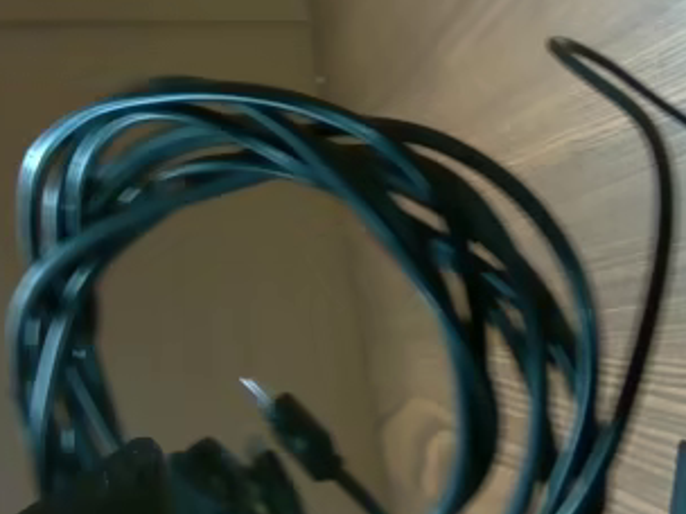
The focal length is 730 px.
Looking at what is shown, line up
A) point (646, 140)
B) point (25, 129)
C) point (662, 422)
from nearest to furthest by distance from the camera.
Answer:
1. point (646, 140)
2. point (662, 422)
3. point (25, 129)

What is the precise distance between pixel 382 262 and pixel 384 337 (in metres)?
0.083

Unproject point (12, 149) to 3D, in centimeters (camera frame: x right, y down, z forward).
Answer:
(-33.6, -11.2, 78.8)

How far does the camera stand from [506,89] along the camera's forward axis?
1.539ft

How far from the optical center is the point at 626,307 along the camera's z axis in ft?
1.276

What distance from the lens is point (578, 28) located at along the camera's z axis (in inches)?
15.28

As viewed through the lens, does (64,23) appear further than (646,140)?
Yes

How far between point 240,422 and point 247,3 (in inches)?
18.61

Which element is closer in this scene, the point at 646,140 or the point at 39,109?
the point at 646,140

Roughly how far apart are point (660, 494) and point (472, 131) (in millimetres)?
271

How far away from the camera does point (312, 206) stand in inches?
33.60

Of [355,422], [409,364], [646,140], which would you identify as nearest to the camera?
[646,140]

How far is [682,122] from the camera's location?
325 millimetres

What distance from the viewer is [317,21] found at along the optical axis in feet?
2.769

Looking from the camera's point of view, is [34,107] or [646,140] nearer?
[646,140]

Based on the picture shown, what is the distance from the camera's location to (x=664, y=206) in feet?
1.125

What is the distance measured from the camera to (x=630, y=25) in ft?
1.142

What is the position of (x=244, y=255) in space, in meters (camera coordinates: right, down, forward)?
(-0.106, -0.003, 0.831)

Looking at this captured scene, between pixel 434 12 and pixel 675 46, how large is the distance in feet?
0.864

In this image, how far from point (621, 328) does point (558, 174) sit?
0.099 meters

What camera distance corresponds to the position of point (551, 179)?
0.437 m

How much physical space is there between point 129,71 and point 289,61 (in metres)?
0.177

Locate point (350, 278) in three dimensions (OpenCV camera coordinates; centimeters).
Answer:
(1.2, 2.4, 85.7)
